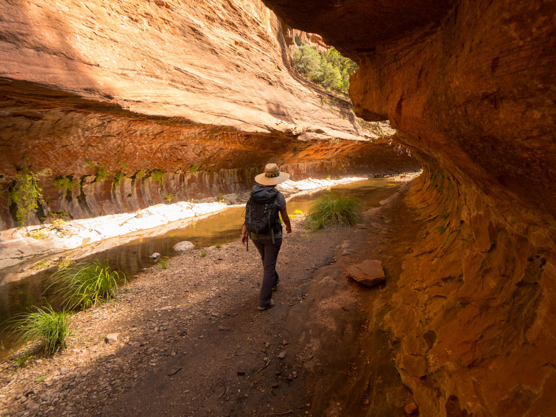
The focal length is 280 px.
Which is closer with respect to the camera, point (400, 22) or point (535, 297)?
point (535, 297)

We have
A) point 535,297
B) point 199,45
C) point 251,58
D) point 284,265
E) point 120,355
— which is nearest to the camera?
point 535,297

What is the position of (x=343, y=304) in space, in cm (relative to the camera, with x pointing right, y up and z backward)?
(75, -110, -316)

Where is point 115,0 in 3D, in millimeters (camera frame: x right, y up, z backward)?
(-3951, 5056, -6806)

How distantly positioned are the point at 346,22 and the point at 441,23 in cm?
74

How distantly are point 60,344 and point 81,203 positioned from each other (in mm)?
6284

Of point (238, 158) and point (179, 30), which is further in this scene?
point (238, 158)

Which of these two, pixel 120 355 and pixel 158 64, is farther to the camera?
pixel 158 64

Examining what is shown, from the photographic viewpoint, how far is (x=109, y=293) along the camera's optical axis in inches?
168

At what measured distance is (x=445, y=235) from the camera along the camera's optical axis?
3.36 m

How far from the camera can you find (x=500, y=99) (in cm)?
117

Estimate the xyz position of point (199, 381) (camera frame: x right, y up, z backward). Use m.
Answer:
(-0.72, -1.57, -2.52)

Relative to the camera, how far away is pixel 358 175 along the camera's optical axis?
945 inches

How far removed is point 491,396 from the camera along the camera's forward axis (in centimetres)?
137

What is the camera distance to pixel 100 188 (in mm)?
8778

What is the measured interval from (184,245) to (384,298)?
5.04 metres

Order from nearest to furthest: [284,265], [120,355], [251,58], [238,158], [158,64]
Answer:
[120,355] → [284,265] → [158,64] → [251,58] → [238,158]

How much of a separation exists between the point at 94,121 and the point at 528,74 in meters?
8.38

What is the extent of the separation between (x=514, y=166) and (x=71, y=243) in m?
8.75

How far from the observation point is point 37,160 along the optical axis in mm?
7061

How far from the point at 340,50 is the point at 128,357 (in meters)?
4.15

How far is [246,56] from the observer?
10.8 m

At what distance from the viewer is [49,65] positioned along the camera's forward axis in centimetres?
529
